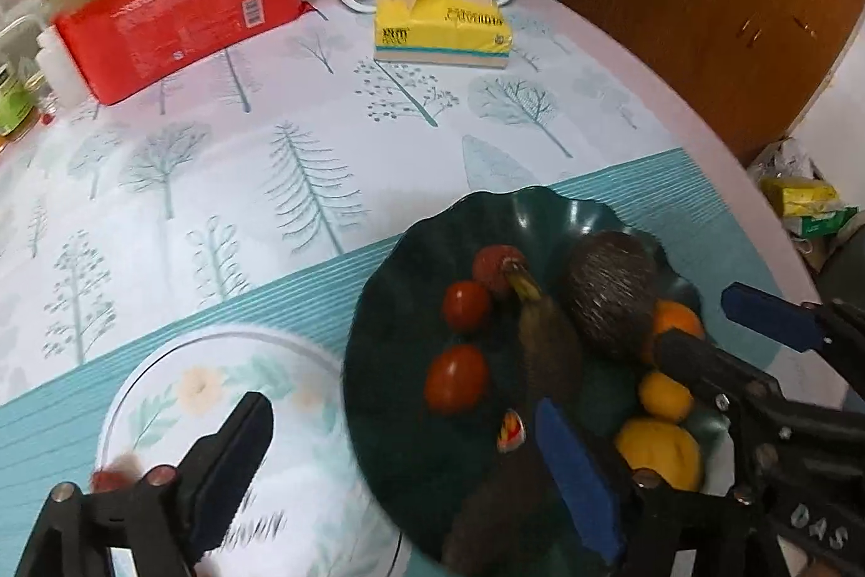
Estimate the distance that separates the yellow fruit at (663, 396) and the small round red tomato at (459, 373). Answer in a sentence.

The 3D distance between the yellow fruit at (663, 396) and the small round red tomato at (459, 373) comes to 4.9 inches.

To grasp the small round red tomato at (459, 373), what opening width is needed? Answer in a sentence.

Edge to edge, the small round red tomato at (459, 373) spans 1.3 inches.

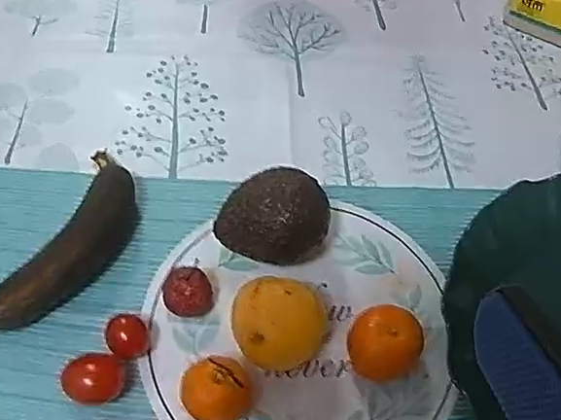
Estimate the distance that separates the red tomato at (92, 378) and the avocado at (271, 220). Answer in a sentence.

The 3D distance between the red tomato at (92, 378) and the avocado at (271, 220) comes to 5.4 inches.

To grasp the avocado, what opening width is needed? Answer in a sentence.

Edge to edge, the avocado spans 2.5 inches.

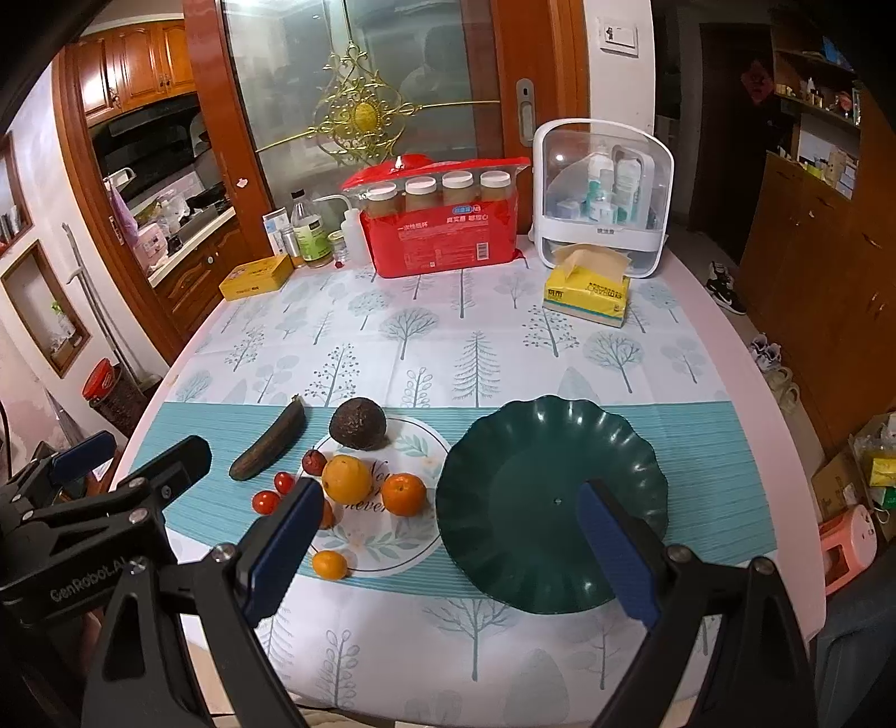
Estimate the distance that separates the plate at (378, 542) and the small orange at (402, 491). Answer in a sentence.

The 3D distance between the plate at (378, 542) and the small orange at (402, 491) comes to 2.5 inches.

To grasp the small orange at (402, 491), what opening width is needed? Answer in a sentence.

Edge to edge, the small orange at (402, 491) spans 1.8 inches.

